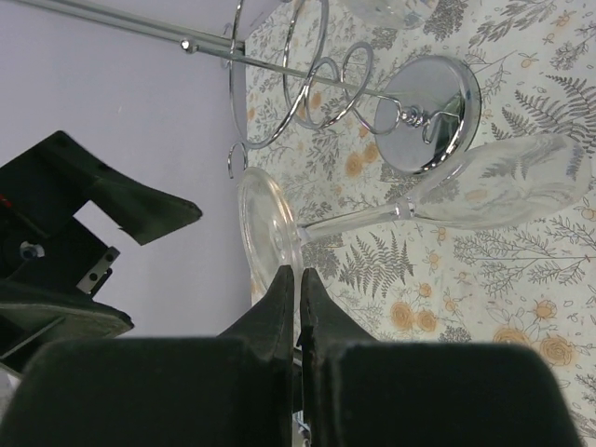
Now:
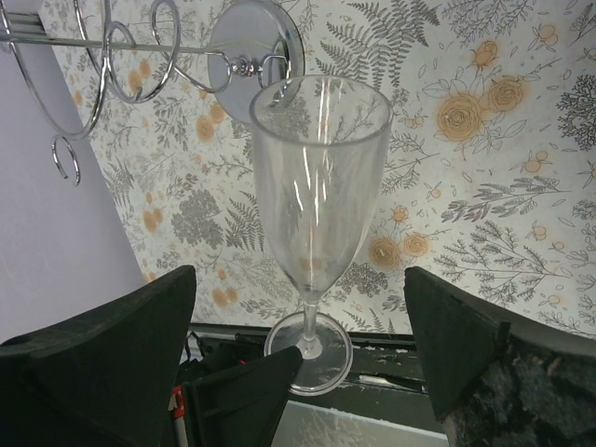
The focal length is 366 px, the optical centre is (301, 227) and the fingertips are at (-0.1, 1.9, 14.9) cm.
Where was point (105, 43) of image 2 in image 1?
[310, 73]
